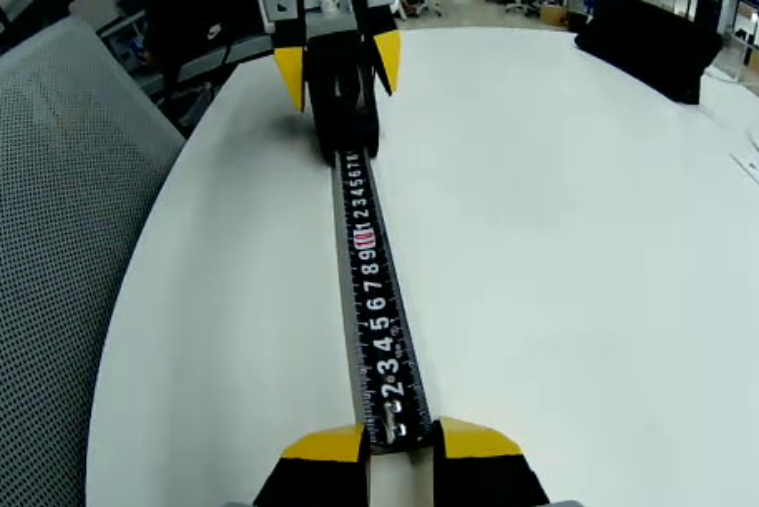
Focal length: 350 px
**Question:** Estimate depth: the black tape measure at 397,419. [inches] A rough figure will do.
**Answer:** roughly 5 in

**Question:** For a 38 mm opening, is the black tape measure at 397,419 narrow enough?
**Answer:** yes

